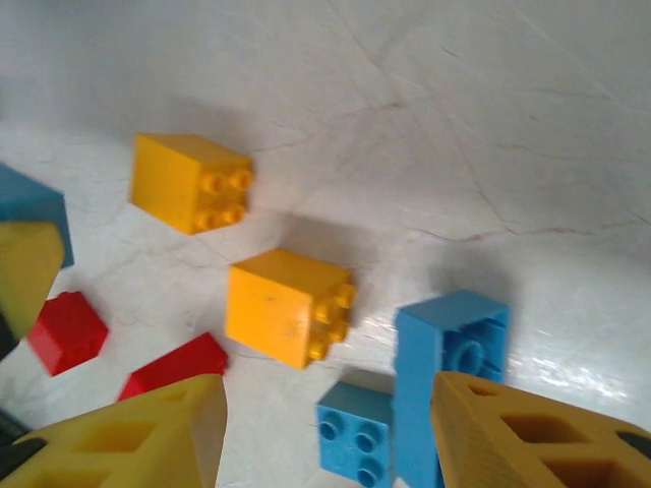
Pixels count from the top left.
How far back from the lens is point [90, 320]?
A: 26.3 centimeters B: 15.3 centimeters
A
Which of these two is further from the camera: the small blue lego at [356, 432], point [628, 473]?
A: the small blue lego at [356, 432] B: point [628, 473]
A
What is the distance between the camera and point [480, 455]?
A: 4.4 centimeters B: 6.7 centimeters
B
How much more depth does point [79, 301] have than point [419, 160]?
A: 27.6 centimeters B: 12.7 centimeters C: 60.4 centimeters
B
